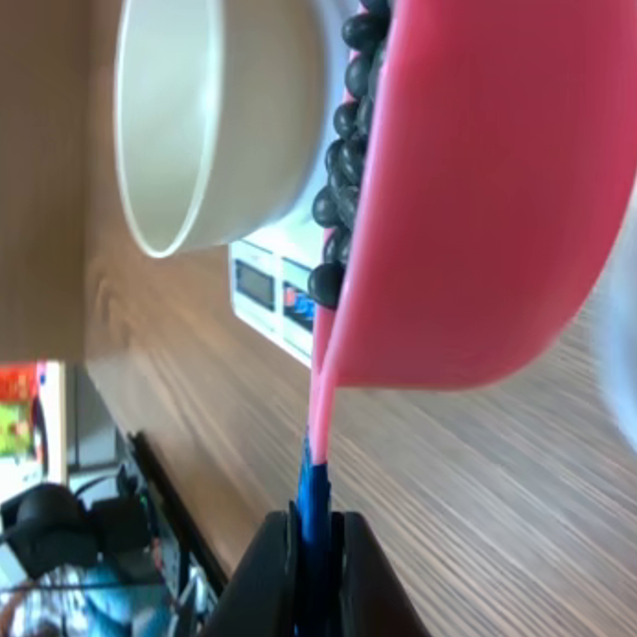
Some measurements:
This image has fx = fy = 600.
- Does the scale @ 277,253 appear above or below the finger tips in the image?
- The scale @ 277,253 appears above the finger tips in the image.
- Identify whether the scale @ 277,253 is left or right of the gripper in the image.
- I'm going with left.
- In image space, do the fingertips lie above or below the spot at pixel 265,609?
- In the picture, the fingertips are above the spot at pixel 265,609.
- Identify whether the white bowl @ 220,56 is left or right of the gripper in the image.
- I'm going with left.
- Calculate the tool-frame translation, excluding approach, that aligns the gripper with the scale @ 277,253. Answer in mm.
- It's 28 millimeters left and 44 millimeters down.
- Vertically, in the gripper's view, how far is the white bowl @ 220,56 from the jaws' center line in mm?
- Roughly 69 millimeters up.
